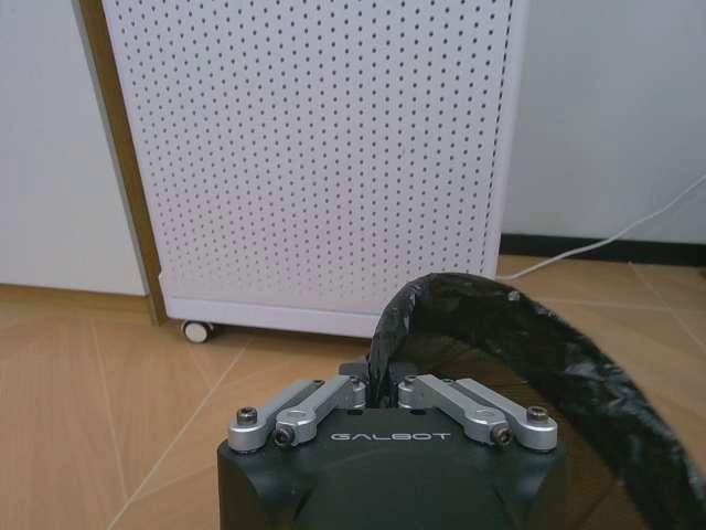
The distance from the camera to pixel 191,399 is 66.5 cm.
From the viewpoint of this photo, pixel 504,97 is 53.1 cm away.
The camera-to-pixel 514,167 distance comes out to 105.3 cm.
